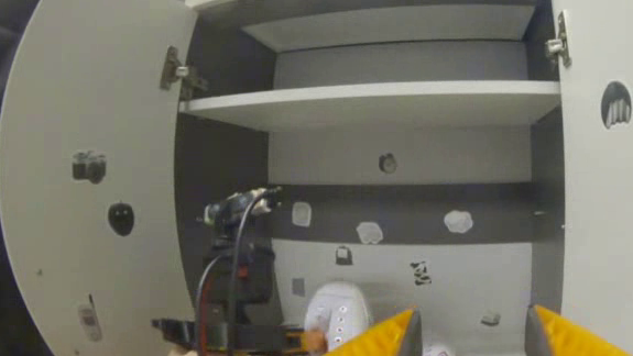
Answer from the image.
Depth comparison of the spot at pixel <586, 343> and the spot at pixel <527, 271>: the farther is the spot at pixel <527, 271>.
The spot at pixel <318, 106> is at a depth of forty-two centimetres.
The spot at pixel <177, 265> sits forty-four centimetres from the camera.
The range from the camera to the spot at pixel <178, 231> is forty-five centimetres.
Between the spot at pixel <391, 29> and the spot at pixel <612, 86>, the object deeper in the scene is the spot at pixel <391, 29>.
